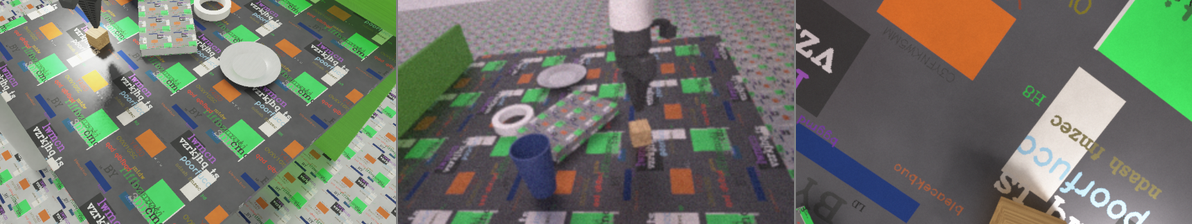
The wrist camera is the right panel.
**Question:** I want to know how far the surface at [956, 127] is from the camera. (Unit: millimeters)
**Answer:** 205 mm

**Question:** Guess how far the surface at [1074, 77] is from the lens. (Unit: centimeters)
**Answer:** 20 cm

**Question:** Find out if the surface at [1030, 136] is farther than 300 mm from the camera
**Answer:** no

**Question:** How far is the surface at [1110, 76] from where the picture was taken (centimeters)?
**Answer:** 20 cm

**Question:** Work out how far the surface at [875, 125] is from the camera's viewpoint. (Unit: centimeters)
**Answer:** 20 cm

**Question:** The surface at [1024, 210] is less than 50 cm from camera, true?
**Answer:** yes

